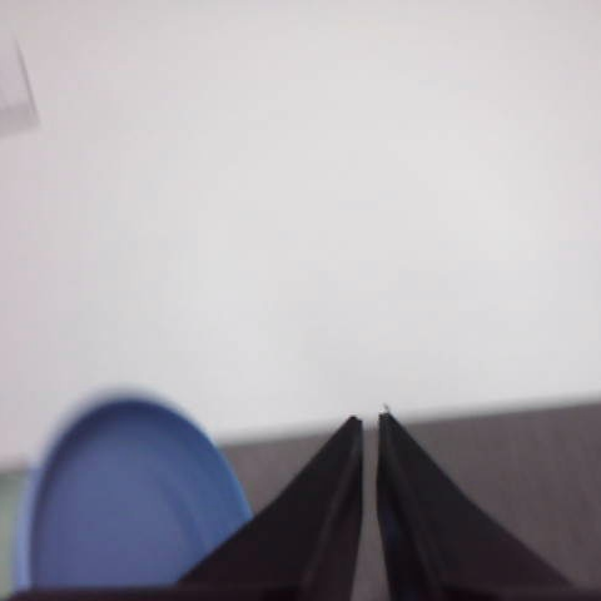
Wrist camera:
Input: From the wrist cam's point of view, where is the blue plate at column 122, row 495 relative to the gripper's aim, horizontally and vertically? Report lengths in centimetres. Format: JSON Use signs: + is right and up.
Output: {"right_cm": -15.0, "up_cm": -16.4}
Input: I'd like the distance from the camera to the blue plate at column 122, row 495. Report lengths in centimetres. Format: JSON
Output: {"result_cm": 34.5}
